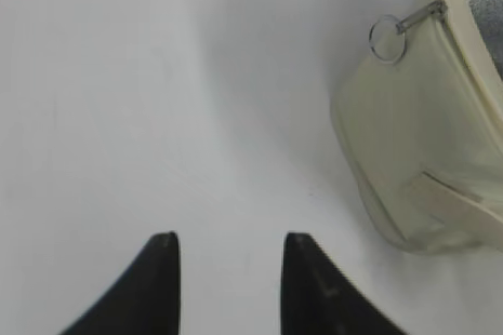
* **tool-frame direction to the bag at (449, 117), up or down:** down
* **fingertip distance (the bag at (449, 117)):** 0.203 m
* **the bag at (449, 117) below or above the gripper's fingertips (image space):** above
